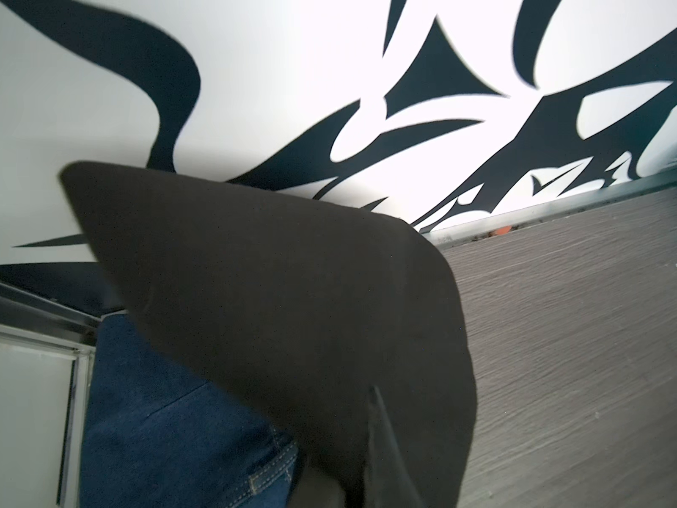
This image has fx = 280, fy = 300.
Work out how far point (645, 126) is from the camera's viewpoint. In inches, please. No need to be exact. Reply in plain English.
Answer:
Relative to the camera, point (645, 126) sits at a depth of 13in.
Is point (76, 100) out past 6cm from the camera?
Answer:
Yes
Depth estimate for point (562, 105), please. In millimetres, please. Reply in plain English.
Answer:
Along the camera's viewing axis, point (562, 105) is 255mm out.
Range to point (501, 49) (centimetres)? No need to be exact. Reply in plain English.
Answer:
The range from the camera to point (501, 49) is 19cm.
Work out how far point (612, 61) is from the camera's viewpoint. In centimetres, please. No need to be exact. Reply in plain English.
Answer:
Relative to the camera, point (612, 61) sits at a depth of 23cm.
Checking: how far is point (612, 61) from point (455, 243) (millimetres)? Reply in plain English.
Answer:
A straight line from point (612, 61) to point (455, 243) would be 222mm long.
